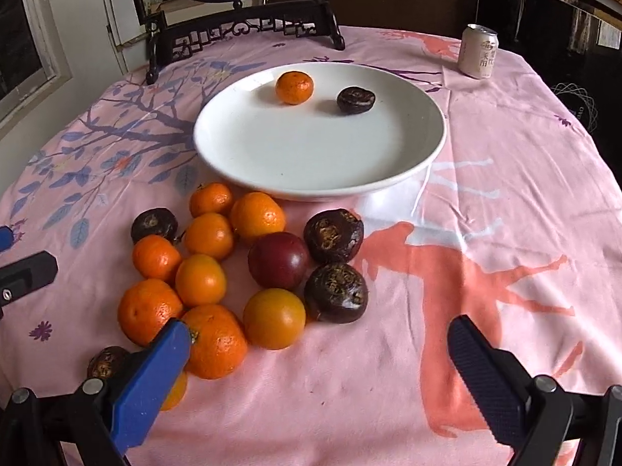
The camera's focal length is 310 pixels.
From the dark brown fruit at [334, 292] to the drink can at [480, 42] it is 46.4 centimetres.
From the image, the width of the dark brown fruit at [334, 292] is estimated at 3.8 centimetres.
The dull orange fruit at [220, 346] is at a depth of 15.0 centimetres.
